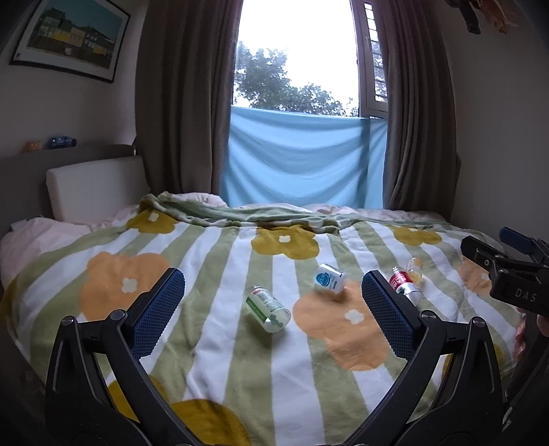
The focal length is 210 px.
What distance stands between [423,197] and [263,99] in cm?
125.2

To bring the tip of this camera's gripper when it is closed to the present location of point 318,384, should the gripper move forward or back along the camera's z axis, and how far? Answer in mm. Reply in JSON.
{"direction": "forward", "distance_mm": 121}

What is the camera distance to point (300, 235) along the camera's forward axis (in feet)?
2.58

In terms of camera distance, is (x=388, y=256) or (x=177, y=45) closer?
(x=388, y=256)

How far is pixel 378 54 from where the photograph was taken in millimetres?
1088

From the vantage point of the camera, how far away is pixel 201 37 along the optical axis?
0.86 meters

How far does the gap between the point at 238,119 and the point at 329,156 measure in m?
0.61

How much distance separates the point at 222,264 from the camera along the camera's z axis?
59.7 centimetres

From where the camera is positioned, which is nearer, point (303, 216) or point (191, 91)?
point (303, 216)

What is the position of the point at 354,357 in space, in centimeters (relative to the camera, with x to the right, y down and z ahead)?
(15.0, 27.4, 30.5)

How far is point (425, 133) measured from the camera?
103.9 cm

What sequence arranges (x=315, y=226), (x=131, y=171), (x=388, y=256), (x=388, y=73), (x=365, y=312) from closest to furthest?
(x=365, y=312), (x=388, y=256), (x=315, y=226), (x=131, y=171), (x=388, y=73)

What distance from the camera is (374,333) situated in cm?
35.3

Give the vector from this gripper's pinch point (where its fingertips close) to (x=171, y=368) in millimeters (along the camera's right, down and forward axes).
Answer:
(-175, 234, 121)

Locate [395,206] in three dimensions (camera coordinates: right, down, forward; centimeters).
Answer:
(77.1, -2.7, 119.9)

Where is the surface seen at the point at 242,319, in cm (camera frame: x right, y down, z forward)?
(-6.9, 23.3, 40.9)

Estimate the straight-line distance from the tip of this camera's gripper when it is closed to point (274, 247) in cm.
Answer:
59.2

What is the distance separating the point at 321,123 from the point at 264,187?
54.8 cm

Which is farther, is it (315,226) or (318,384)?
(315,226)

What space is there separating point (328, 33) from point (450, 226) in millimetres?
1492

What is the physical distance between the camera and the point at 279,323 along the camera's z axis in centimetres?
37.0

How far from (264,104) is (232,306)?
1.19m

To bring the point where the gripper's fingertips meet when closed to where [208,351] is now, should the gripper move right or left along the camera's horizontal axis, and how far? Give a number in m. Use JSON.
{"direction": "left", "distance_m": 0.120}

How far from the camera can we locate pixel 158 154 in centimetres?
106.7

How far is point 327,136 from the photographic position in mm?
1259

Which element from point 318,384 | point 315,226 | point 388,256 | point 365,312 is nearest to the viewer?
point 318,384

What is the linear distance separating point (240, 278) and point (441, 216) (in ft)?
4.18
